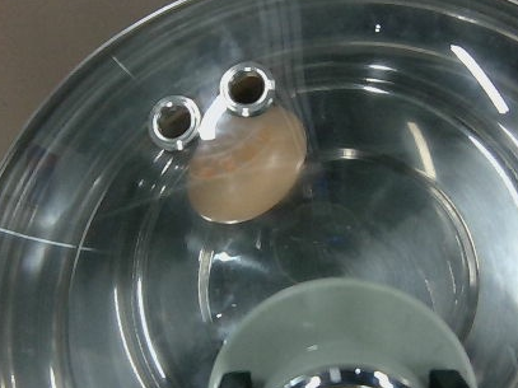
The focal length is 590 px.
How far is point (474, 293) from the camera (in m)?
0.278
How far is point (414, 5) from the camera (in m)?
0.201
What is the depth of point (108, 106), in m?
0.203
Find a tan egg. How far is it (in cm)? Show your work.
Position in the image: (246, 167)
Endpoints: (189, 174), (304, 156)
Size in pixels = sqrt((304 - 189)**2 + (174 - 156)**2) = 116 px
Real size ~ 5.0 cm
Distance = focal length * real size / size in pixels = 590 * 5.0 / 116 = 25.4 cm
